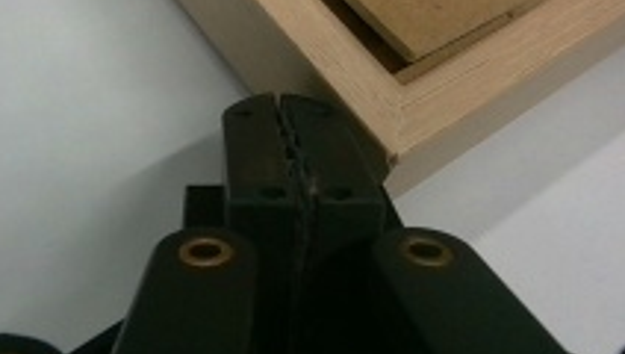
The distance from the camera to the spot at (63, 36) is 0.13 m.
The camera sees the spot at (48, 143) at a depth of 0.12 m.
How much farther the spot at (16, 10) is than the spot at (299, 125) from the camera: 0.04 m.
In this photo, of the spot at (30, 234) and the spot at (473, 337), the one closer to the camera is the spot at (473, 337).
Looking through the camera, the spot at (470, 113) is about 0.10 m away.
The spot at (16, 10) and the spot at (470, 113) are 0.09 m apart.
